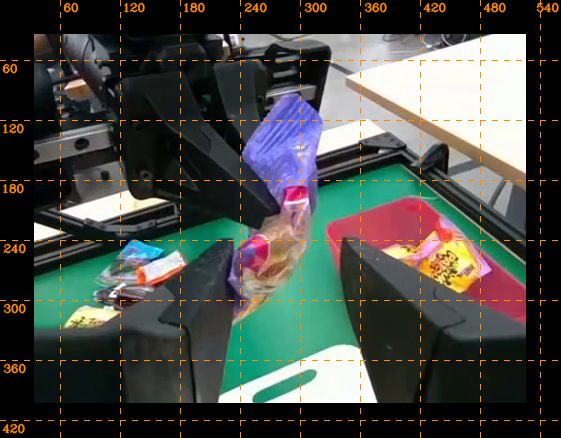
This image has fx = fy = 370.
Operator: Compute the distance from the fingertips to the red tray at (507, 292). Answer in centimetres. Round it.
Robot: 33
